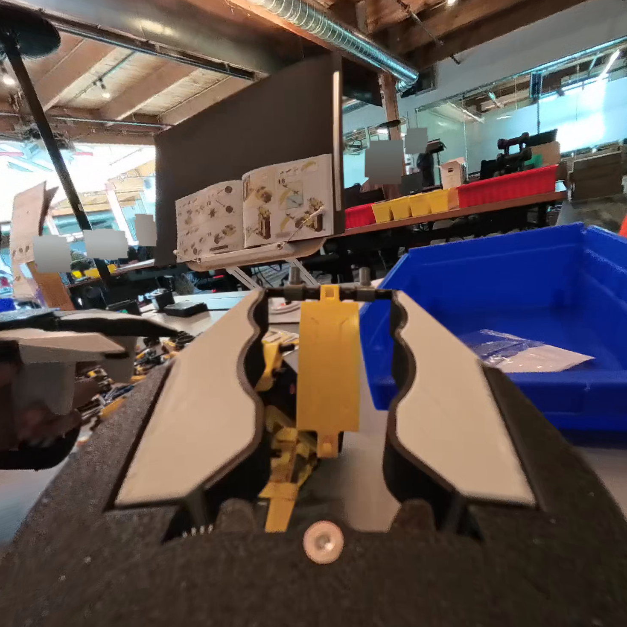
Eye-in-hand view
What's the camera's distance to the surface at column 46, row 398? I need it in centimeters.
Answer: The surface at column 46, row 398 sits about 25.2 cm away.
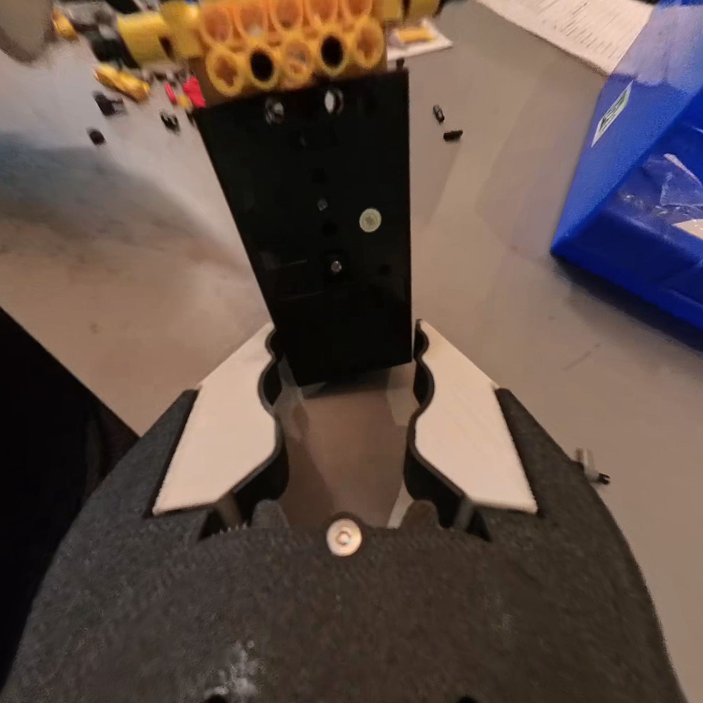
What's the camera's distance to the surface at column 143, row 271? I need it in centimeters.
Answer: The surface at column 143, row 271 sits about 16.2 cm away.
